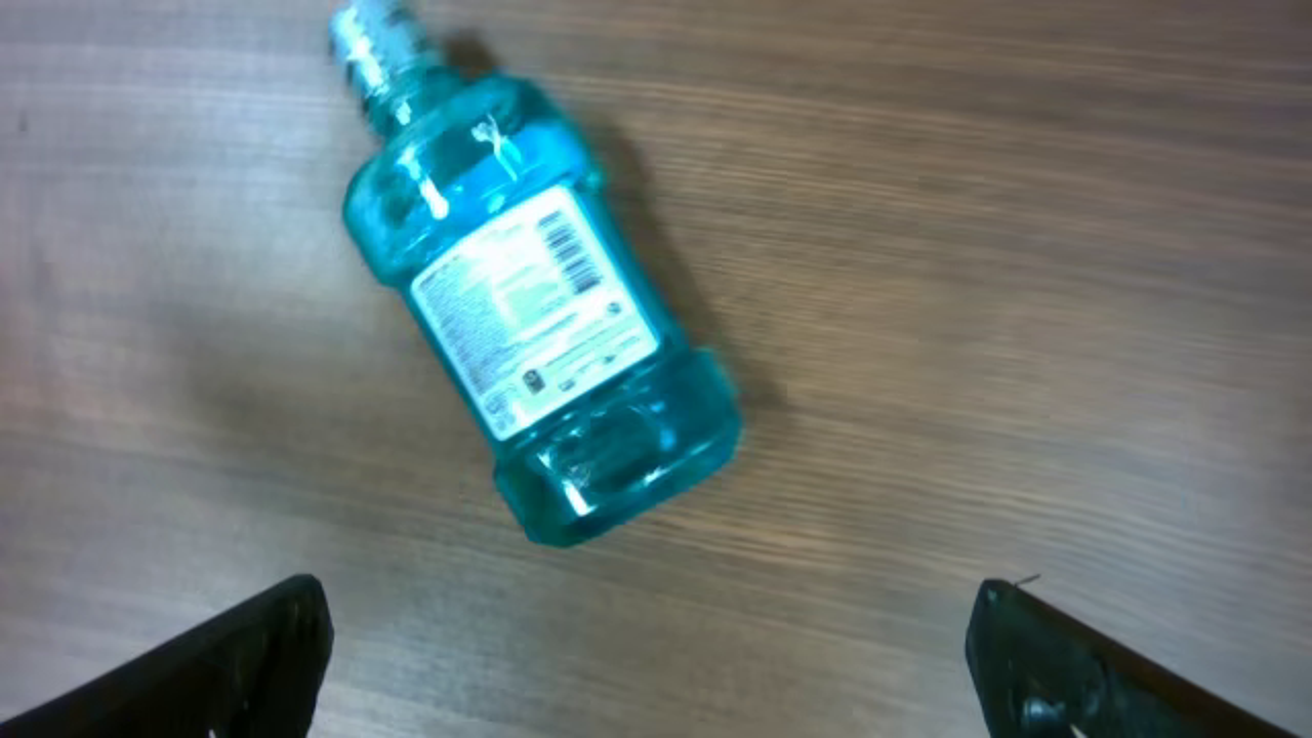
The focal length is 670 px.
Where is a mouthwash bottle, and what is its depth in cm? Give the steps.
Pixel: (480, 226)
Endpoints: (411, 309), (602, 197)
Size in the image = sqrt((602 - 411)^2 + (309 - 197)^2) = 221 px
Physical size ≈ 6.7 cm
Depth = focal length * physical size / size in the image = 670 * 6.7 / 221 = 20.3 cm
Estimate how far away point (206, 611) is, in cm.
26.0
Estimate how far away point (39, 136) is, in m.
0.25
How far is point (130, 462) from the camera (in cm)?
25.9
